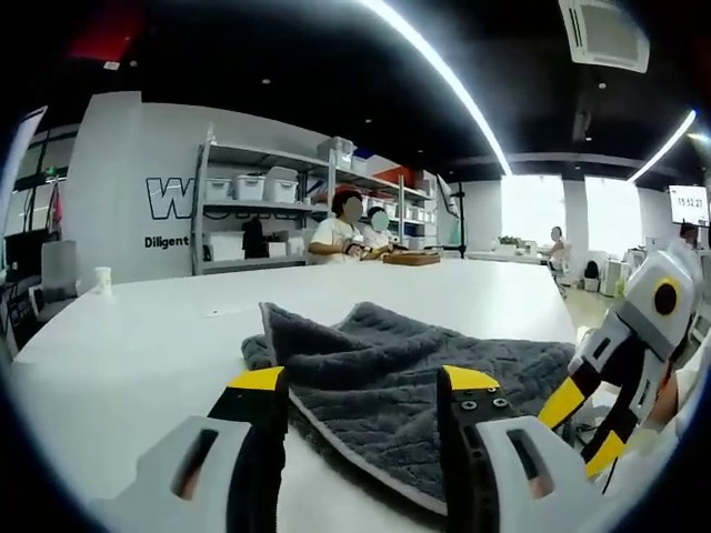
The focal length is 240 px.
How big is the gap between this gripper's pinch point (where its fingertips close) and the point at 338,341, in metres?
0.107

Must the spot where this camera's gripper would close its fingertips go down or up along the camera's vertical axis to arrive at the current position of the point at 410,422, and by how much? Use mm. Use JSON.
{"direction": "down", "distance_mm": 55}

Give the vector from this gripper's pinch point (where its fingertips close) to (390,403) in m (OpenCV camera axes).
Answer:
(0.026, 0.057, 0.038)

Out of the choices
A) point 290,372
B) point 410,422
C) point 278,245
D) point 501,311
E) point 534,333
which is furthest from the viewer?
point 278,245

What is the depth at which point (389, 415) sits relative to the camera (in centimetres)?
14.9

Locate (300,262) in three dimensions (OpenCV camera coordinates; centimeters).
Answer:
(-70.3, -5.8, 271.4)

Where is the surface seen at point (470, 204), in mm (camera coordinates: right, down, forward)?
(2627, -1492, 5037)

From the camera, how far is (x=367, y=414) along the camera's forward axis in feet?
0.498

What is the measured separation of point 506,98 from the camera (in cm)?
210.6

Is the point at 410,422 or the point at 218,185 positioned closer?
the point at 410,422

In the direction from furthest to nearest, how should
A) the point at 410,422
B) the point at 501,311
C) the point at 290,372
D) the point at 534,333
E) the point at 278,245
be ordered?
the point at 278,245, the point at 501,311, the point at 534,333, the point at 290,372, the point at 410,422

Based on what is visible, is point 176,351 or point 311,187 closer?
point 176,351

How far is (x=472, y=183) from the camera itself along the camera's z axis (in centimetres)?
495.0

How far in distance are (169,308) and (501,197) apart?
19.095 ft

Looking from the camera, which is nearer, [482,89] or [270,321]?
[270,321]

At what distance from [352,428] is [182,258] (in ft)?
8.777

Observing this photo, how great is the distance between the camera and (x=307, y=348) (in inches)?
8.28

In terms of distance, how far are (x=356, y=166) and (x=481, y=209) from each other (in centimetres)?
344.0

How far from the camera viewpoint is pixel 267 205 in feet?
6.936

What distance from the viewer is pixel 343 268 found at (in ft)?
3.915

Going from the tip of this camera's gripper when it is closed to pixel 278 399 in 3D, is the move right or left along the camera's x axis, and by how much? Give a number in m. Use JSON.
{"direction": "left", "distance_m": 0.030}

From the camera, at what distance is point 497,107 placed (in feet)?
7.785

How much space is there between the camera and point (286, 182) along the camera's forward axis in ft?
7.251

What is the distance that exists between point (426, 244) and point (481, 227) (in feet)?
5.031

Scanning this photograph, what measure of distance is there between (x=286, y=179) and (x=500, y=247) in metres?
3.013

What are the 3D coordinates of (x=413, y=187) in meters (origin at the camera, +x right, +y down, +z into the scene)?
(1.134, -1.700, 4.693)

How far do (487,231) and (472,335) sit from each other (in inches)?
210.01
